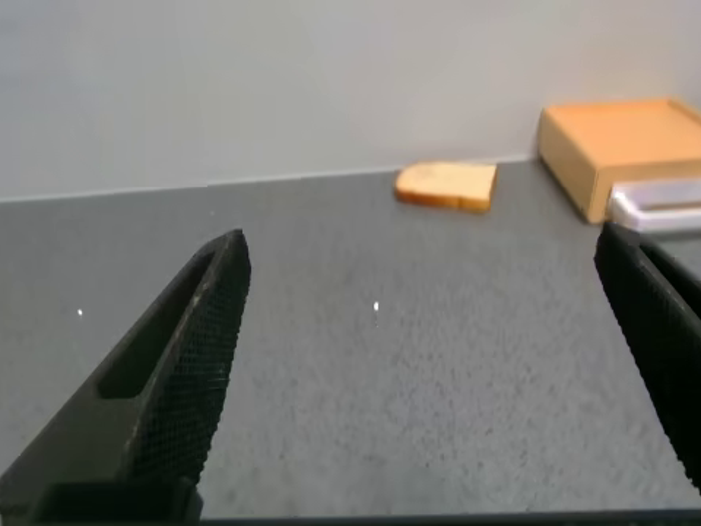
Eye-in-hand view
- the point at (333, 450) range from camera: 34.6 cm
- depth reading for the point at (487, 152): 70.6 cm
- farther one between the point at (218, 262) and the point at (633, 431): The point at (633, 431)
- the point at (568, 47) depth: 62.1 cm
